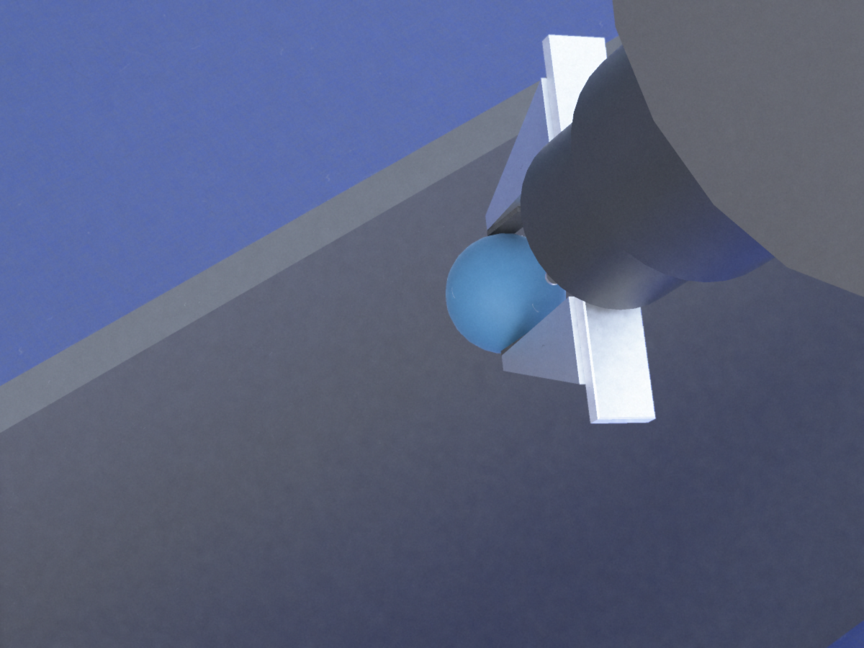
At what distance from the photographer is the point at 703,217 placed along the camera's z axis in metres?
0.556

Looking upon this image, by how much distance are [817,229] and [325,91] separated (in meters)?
1.618

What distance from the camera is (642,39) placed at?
0.498 meters

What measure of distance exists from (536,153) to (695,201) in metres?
0.128

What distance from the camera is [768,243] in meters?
0.500

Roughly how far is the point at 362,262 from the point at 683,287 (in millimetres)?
262

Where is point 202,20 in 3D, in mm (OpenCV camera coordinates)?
(-226, -299, 2137)

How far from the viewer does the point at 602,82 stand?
0.580m

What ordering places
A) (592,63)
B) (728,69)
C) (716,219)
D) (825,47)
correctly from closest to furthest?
(825,47) → (728,69) → (716,219) → (592,63)

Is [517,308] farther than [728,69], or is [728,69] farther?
[517,308]

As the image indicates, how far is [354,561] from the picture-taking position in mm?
1111

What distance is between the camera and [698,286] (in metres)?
1.154

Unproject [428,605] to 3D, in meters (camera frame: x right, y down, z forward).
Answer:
(-0.002, 0.156, 1.199)

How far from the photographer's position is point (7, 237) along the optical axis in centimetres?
196.7

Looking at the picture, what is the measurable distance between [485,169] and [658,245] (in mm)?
379

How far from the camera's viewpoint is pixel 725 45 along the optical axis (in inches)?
18.60

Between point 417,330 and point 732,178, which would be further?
point 417,330
